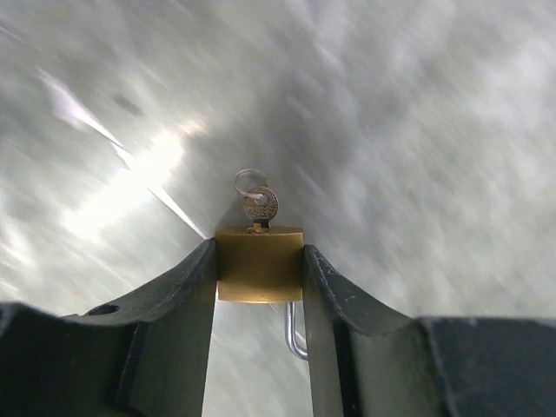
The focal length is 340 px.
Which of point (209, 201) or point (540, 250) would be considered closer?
point (209, 201)

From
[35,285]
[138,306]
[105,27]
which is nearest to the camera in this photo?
[138,306]

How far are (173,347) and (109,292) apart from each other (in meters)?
0.100

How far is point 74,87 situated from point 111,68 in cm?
1.7

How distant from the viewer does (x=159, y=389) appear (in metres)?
0.070

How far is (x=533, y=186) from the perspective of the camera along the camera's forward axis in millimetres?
163

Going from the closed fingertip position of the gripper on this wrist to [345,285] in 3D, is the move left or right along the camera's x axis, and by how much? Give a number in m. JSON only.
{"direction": "right", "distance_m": 0.025}

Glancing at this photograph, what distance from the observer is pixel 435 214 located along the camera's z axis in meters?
0.162

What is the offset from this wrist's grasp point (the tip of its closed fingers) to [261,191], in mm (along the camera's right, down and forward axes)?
(0, -26, -8)

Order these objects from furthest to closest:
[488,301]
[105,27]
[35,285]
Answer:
1. [488,301]
2. [35,285]
3. [105,27]

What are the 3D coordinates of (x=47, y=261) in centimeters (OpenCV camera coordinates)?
(-10.3, 2.3, 15.1)

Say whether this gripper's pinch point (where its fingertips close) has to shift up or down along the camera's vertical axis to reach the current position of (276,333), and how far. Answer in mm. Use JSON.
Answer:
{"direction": "down", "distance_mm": 45}

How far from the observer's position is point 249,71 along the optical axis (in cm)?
13.6

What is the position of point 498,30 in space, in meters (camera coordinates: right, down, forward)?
(0.092, -0.075, 0.140)

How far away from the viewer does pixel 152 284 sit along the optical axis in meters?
0.095

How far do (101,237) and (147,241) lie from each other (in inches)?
0.79

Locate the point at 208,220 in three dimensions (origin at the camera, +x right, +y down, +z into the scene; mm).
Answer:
(-30, 4, 153)

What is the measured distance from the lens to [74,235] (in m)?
0.149

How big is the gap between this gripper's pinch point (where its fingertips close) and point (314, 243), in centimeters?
2.7

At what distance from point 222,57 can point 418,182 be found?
0.332 ft

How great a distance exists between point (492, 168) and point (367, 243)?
6.8 cm

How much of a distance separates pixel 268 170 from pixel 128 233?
0.068 m

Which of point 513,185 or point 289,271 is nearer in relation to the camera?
point 289,271

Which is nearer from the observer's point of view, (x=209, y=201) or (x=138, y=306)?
(x=138, y=306)

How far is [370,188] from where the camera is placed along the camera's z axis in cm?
15.5

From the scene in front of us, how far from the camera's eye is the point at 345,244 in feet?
0.533

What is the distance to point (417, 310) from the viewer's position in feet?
0.582
